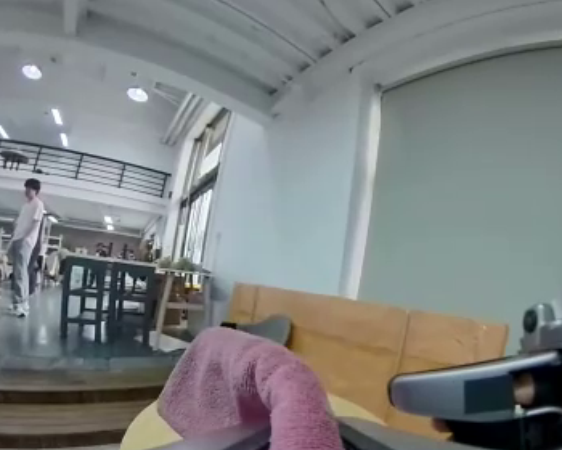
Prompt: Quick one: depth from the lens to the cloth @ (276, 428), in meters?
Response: 0.063 m from the camera.

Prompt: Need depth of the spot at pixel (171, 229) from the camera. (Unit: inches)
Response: The camera is 225.9 in from the spot at pixel (171, 229).

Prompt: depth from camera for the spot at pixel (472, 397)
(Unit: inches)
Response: Around 3.1 in.

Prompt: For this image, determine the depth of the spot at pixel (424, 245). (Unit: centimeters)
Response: 117.6 cm or so.

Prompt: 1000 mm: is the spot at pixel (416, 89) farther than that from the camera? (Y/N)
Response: Y.

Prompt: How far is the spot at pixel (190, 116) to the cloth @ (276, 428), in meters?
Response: Just about 6.979 m.

